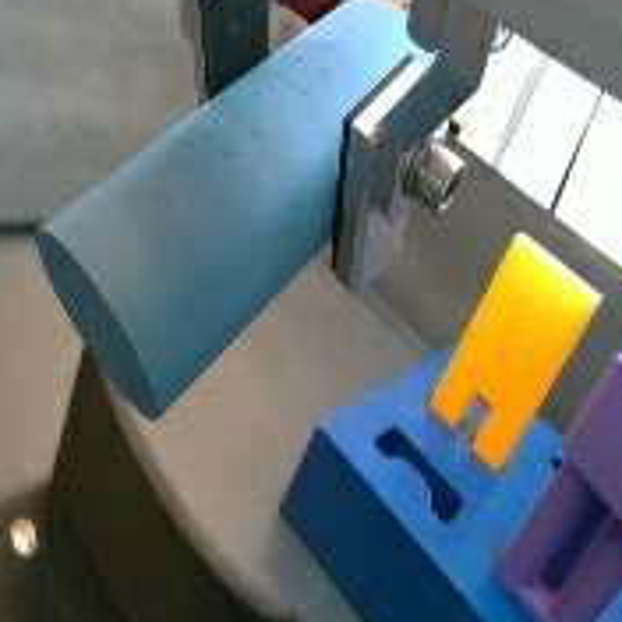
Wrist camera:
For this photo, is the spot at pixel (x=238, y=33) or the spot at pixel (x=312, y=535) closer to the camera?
The spot at pixel (x=238, y=33).
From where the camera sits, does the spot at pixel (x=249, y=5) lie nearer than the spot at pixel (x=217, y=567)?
Yes.
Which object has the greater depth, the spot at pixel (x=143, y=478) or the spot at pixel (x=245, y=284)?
The spot at pixel (x=143, y=478).
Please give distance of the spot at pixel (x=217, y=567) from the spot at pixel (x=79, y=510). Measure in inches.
3.1 inches.
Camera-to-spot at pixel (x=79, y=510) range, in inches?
9.0 inches.
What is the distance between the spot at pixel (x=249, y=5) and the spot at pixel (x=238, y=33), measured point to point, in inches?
0.2 inches.
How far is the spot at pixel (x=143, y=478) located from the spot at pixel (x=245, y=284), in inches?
4.7 inches.
